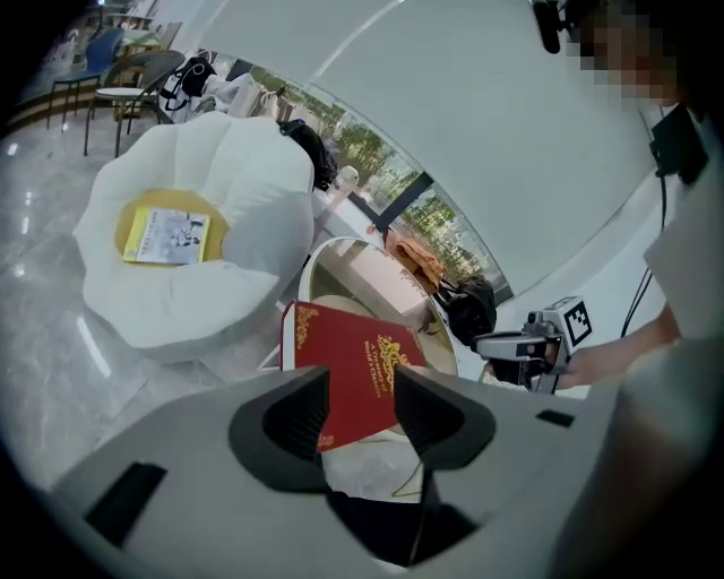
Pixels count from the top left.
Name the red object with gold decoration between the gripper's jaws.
A hardcover book.
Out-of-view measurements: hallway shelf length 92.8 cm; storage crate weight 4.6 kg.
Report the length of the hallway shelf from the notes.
The hallway shelf is 92.8 cm long.
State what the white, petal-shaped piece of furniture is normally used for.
It is normally used for sitting on.
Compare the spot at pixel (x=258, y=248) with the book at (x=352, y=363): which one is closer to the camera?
The book at (x=352, y=363)
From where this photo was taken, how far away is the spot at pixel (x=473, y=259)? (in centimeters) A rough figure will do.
Roughly 115 cm
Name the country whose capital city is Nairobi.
Nairobi is the capital of Kenya.
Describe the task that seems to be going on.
A gripper seems to be picking up or placing a red book at a small round table.
